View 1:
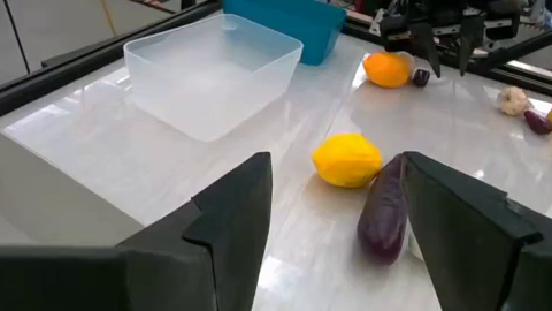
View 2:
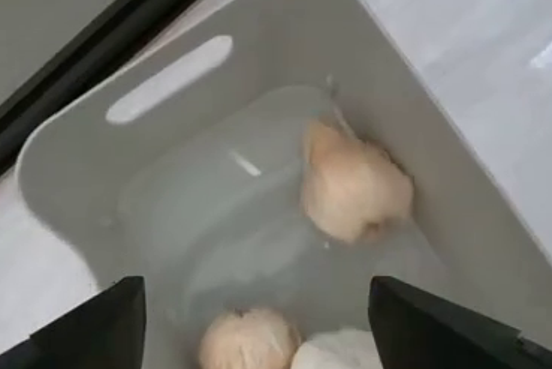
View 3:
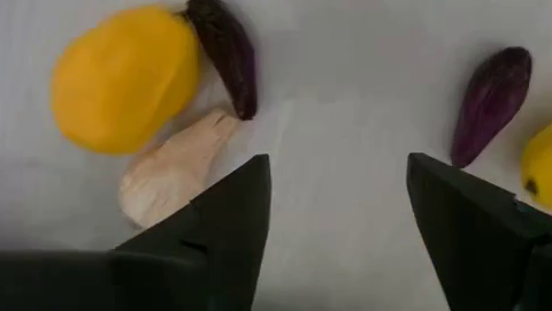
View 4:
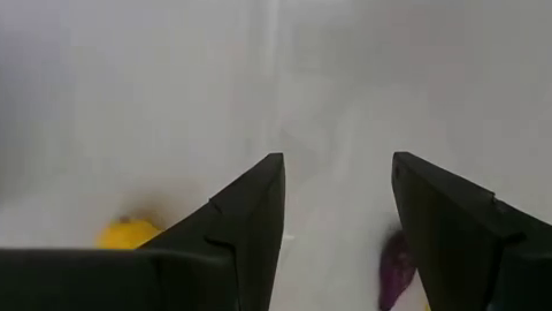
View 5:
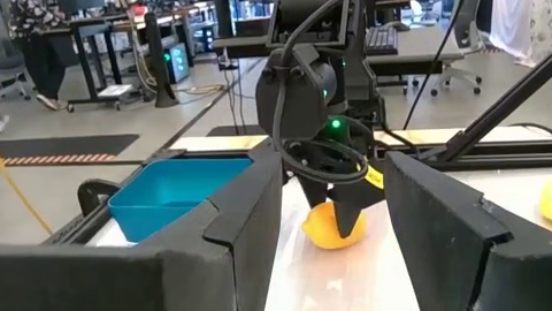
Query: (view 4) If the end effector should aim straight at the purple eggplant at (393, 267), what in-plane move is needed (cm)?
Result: right: 4.3 centimetres, down: 10.4 centimetres
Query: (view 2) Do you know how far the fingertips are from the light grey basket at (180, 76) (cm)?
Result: ~13.6 centimetres
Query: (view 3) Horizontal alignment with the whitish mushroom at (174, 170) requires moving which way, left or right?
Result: left
